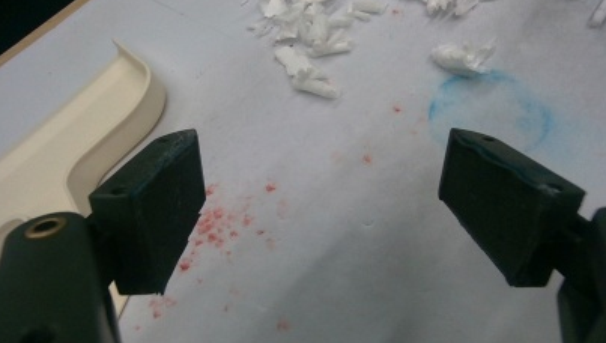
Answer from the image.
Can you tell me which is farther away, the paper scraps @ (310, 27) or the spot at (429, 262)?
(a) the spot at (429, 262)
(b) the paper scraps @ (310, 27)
(b) the paper scraps @ (310, 27)
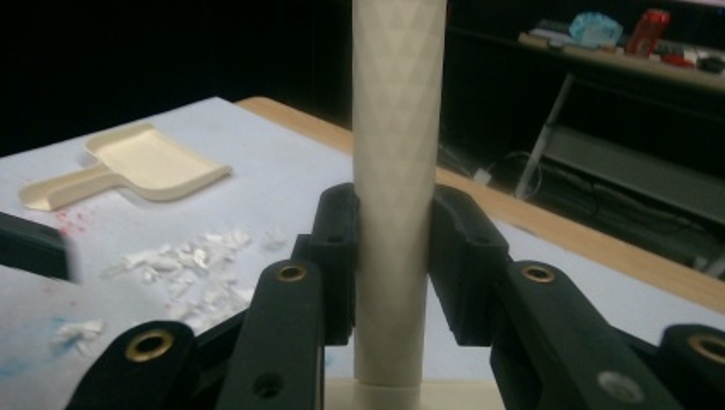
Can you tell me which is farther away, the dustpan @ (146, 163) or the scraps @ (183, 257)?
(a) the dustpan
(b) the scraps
(a) the dustpan
